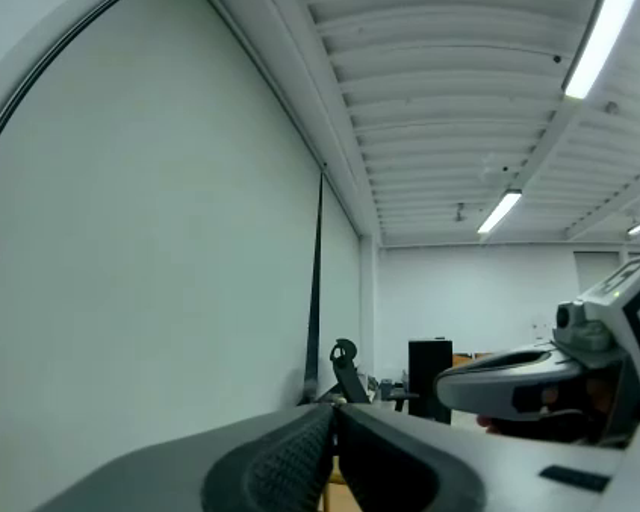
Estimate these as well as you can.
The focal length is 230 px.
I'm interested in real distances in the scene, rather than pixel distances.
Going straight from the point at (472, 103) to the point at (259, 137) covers 1.76 metres.
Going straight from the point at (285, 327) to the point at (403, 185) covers 2.42 metres.
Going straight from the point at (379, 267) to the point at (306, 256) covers 2.78 metres.
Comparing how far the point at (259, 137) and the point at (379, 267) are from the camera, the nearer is the point at (259, 137).
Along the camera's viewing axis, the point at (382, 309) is 4.03 metres out.
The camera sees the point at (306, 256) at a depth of 1.67 metres.
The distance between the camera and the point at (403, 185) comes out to 2.84 metres.
